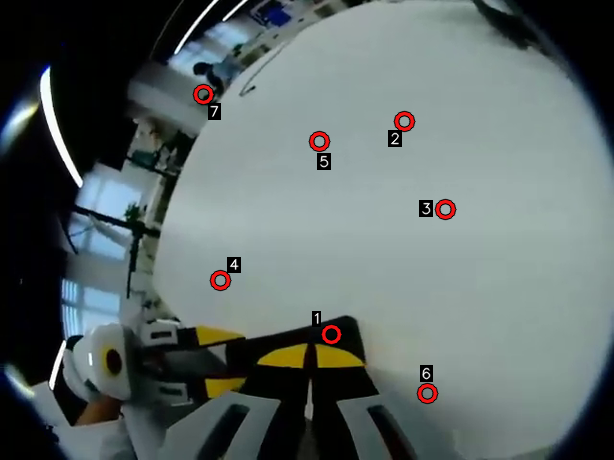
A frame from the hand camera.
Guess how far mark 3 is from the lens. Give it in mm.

About 109 millimetres.

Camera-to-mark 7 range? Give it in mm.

About 2385 millimetres.

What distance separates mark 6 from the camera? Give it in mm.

About 83 millimetres.

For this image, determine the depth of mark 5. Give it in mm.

About 200 millimetres.

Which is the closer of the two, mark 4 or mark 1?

Mark 1.

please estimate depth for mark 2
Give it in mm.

About 141 millimetres.

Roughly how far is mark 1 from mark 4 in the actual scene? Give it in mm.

About 189 millimetres.

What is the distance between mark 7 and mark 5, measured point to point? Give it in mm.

About 3736 millimetres.

